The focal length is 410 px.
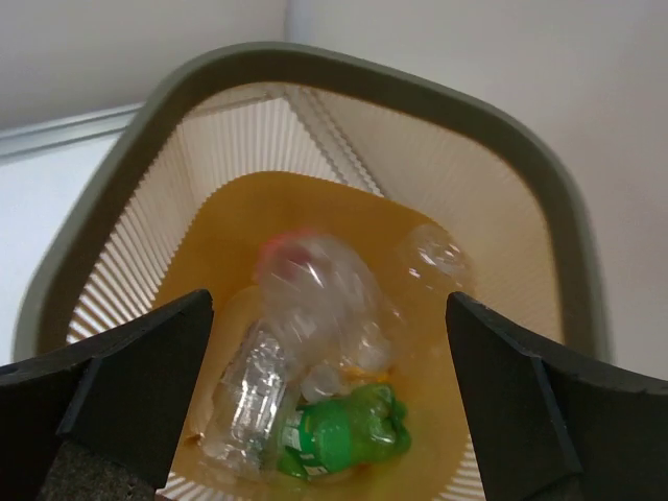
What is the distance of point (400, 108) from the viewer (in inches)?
10.24

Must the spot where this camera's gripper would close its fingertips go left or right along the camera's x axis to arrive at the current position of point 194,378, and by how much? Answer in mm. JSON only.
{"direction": "left", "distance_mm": 43}

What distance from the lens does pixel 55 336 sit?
0.15 m

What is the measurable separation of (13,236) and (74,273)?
400mm

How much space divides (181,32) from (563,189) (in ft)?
1.77

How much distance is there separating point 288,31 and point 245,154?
1.466ft

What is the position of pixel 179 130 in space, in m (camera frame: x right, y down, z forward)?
(-0.088, -0.062, 0.217)

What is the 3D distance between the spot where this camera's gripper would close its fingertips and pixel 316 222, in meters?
0.22

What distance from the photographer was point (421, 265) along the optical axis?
34.8 centimetres

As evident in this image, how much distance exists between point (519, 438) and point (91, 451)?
88 millimetres

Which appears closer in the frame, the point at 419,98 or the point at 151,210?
the point at 151,210

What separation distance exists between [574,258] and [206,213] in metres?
0.23

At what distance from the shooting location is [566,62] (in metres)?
0.32

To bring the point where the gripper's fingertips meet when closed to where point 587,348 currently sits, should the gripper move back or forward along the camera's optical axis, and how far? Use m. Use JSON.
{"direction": "forward", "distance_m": 0.044}

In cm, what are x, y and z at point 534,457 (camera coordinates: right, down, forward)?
(3.8, 4.2, 8.0)

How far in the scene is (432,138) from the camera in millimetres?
273

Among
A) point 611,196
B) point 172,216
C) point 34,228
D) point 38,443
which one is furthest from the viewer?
point 34,228

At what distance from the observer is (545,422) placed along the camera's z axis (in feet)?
0.25

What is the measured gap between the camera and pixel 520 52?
1.137 ft

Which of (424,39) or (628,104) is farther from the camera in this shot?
(424,39)

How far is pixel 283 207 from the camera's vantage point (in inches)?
13.70

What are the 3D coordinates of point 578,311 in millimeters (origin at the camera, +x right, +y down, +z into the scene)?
(120, 32, 206)

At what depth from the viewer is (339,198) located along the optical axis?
1.132 ft

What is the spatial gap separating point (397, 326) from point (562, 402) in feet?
1.00

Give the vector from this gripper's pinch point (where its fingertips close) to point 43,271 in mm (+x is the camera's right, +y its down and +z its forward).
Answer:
(-105, -10, 1)

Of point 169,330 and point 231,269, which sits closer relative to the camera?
point 169,330

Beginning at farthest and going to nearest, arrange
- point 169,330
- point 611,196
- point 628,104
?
point 611,196 → point 628,104 → point 169,330
